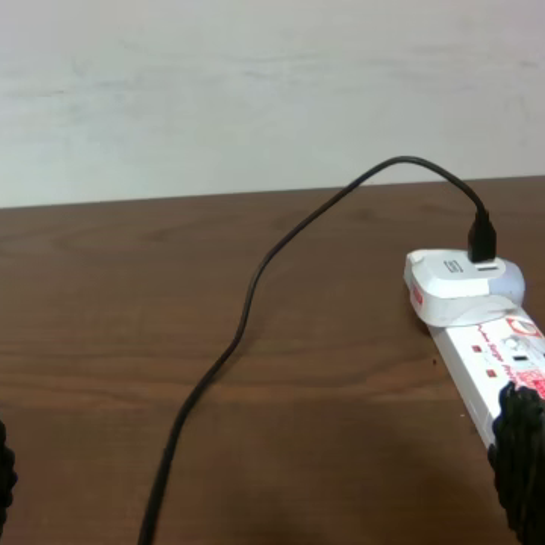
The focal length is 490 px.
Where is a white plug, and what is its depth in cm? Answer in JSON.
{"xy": [465, 292], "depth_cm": 31.7}
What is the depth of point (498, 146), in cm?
56.1
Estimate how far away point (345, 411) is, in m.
0.307
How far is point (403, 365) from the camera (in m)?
0.337
